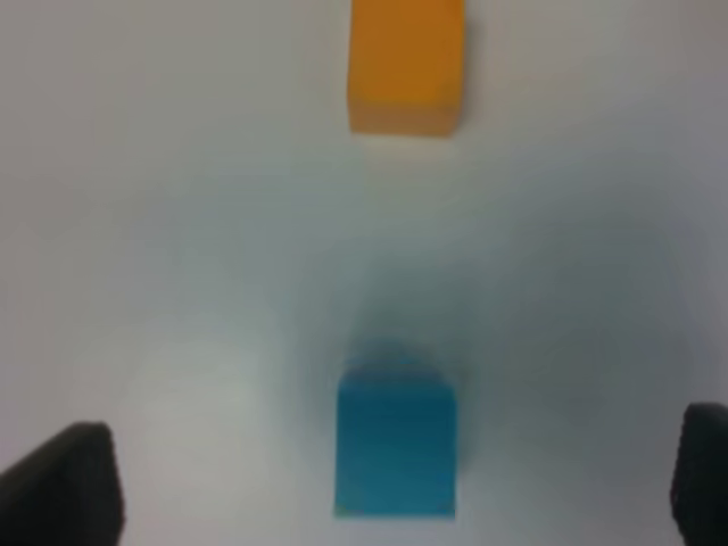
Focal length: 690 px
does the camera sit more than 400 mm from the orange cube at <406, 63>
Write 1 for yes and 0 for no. 0
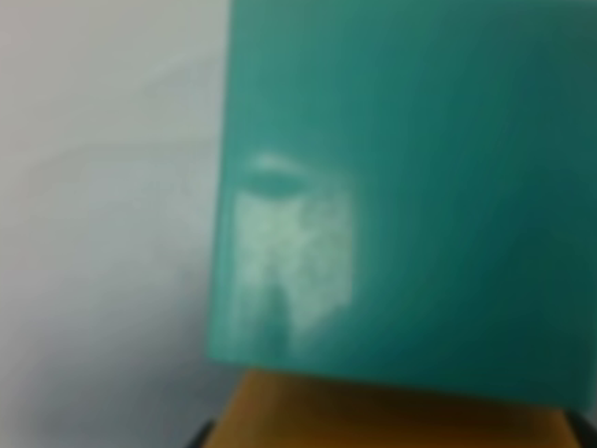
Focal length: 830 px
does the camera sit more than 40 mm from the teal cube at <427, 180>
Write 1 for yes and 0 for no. 1
